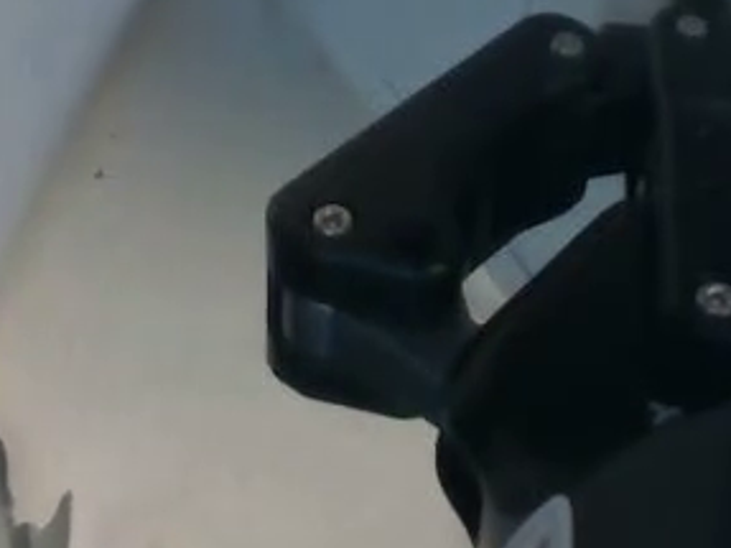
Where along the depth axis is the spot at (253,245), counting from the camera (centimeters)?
About 64.2 cm
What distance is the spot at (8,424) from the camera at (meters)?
About 0.644 m
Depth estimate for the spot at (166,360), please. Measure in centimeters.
About 66.9 cm
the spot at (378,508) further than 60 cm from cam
Yes
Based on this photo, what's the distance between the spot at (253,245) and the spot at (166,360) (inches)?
About 2.6 in
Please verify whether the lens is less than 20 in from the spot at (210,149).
No
